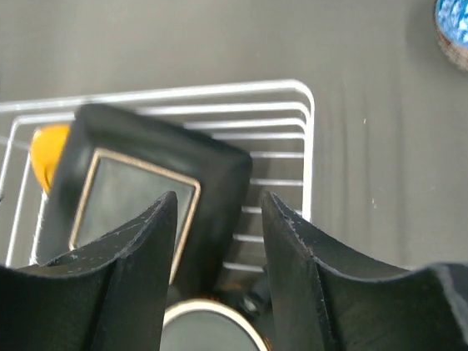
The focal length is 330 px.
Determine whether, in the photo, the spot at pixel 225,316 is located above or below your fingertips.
below

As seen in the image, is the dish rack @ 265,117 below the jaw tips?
no

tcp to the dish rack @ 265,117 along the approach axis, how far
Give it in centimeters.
19.8 cm

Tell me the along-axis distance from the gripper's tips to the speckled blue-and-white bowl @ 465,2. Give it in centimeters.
21.1 cm

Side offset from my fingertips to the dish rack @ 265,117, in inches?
1.9 in right

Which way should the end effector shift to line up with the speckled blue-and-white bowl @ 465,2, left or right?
right

